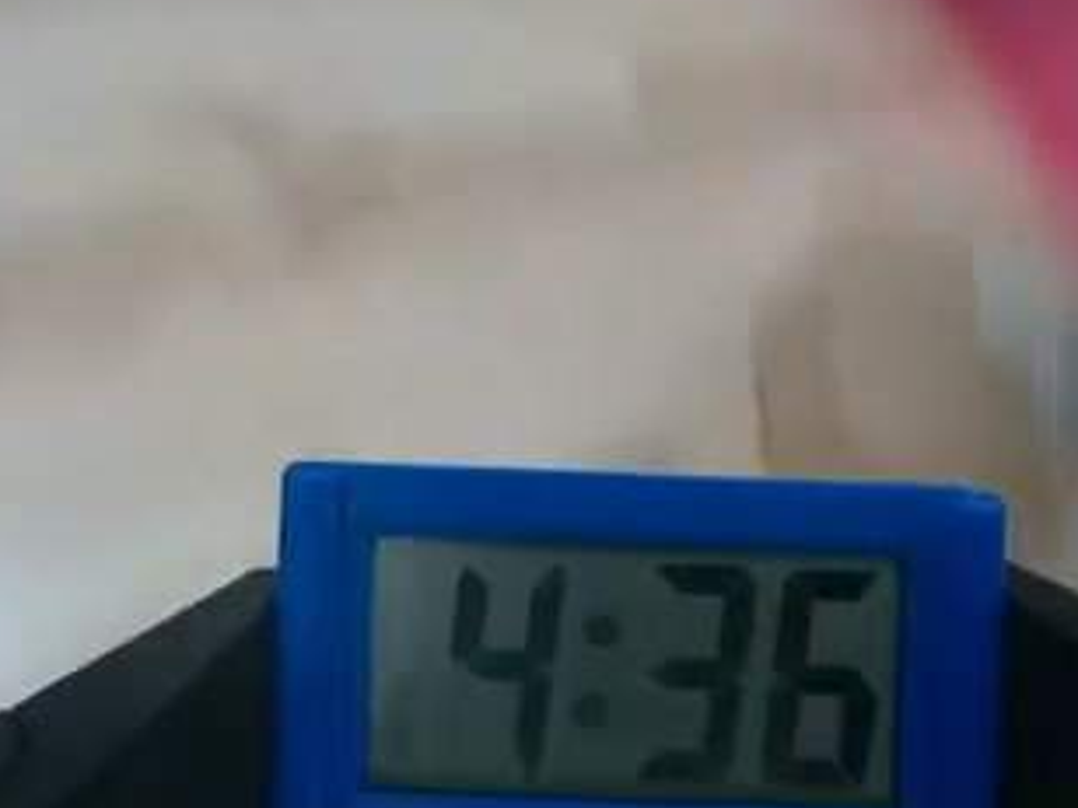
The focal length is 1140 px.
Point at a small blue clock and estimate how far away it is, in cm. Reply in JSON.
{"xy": [635, 676], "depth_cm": 9.1}
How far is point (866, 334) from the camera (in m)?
0.30
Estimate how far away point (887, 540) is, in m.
0.09
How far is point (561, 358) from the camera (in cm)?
29.4
